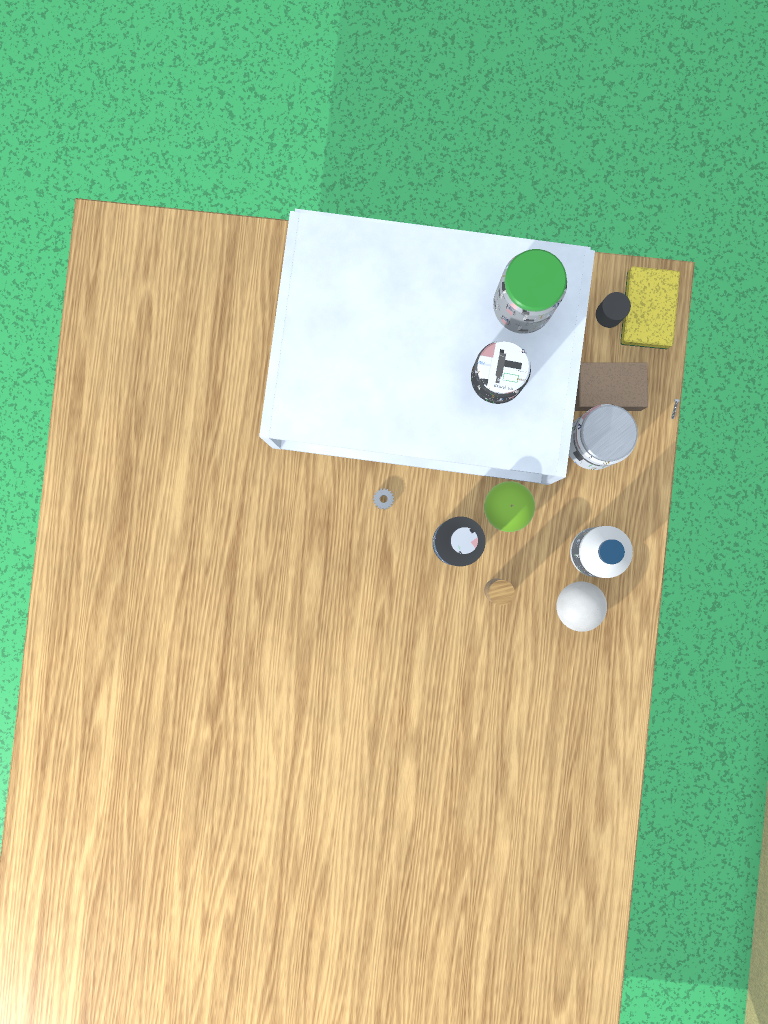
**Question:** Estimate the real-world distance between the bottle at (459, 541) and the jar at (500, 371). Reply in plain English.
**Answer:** Measured point to point, the bottle at (459, 541) and the jar at (500, 371) are 20 centimeters apart.

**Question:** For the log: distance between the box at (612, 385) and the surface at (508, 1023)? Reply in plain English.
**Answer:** Taking depth into account, the box at (612, 385) and the surface at (508, 1023) are 83 centimeters apart.

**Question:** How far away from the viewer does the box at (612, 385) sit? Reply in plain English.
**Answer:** Seen from the camera, the box at (612, 385) lies at a depth of 168 centimeters.

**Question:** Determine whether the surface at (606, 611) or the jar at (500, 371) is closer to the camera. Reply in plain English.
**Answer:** Of the two, the surface at (606, 611) and the jar at (500, 371), the one nearest the camera is the jar at (500, 371).

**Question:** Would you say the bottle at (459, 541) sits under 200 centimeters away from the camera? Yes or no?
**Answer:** yes

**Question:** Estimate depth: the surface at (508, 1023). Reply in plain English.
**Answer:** In this image, the depth of the surface at (508, 1023) is roughly 171 centimeters.

